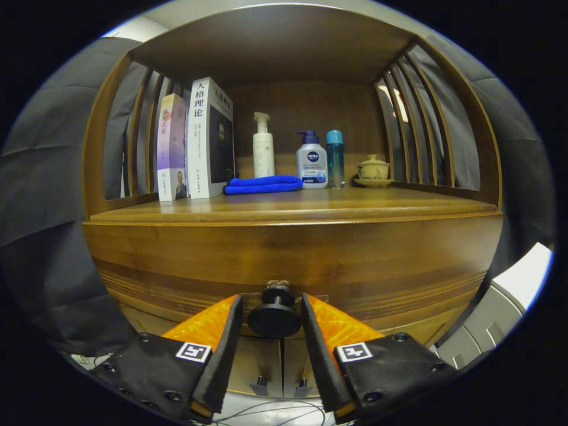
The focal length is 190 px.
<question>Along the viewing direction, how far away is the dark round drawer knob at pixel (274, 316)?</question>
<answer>Approximately 11.7 cm</answer>
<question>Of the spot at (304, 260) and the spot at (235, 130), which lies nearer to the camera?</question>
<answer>The spot at (304, 260)</answer>
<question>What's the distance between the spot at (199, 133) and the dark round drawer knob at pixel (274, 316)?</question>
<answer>Approximately 30.6 cm</answer>
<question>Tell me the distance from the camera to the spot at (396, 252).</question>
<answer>Approximately 14.3 cm</answer>
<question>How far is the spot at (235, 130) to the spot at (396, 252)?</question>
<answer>Approximately 47.6 cm</answer>
